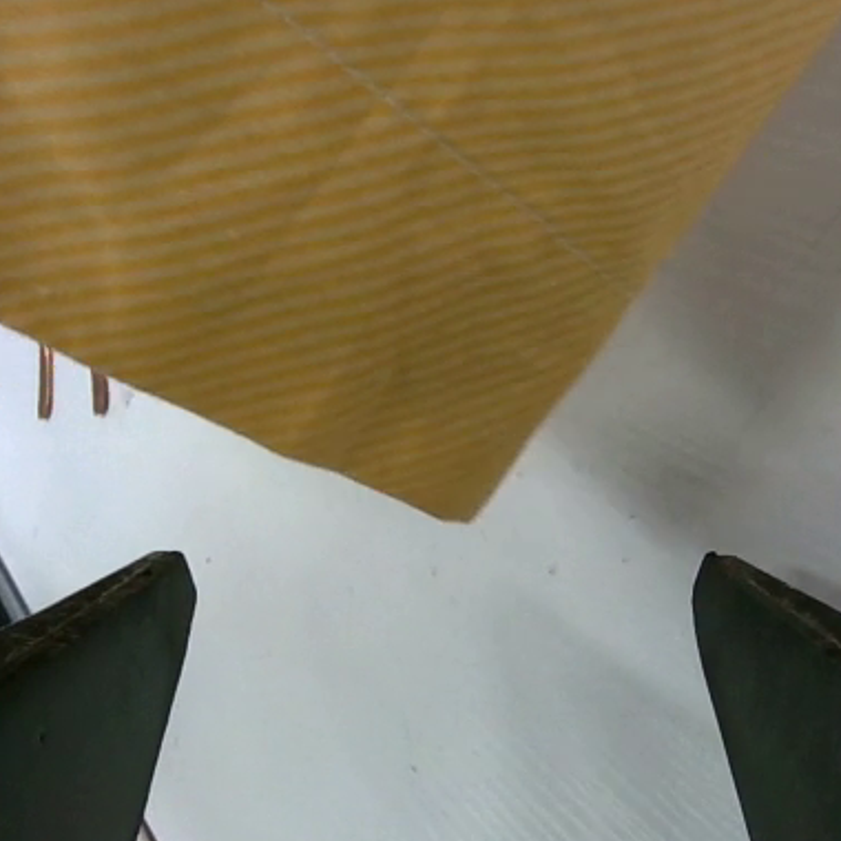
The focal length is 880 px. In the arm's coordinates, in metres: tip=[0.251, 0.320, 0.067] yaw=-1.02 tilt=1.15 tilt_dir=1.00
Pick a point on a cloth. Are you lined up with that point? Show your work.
Cloth: at (339, 187)
Going straight down, the gripper lands at: (623, 565)
Offset right in the image ≈ 0.030 m (as if seen from straight overhead; perspective puts the point's pixel left of the landing spot)
Offset up in the image ≈ 0.046 m
Image right, in the arm's axes = (cos(yaw), sin(yaw)) = (cos(-1.02), sin(-1.02)) = (0.523, -0.852)
Image up, in the arm's axes = (-sin(yaw), cos(yaw)) = (0.852, 0.523)
Move = offset right * image right + offset up * image up = 0.030 * (0.523, -0.852) + 0.046 * (0.852, 0.523) = (0.055, -0.002) m
Goal = tip + move = (0.251, 0.320) + (0.055, -0.002) = (0.306, 0.318) m
Length of the move = sqrt(0.055^2 + (-0.002)^2) = 0.055 m
Lined up (within 0.02 m)? 0.055 >= 0.02, so no
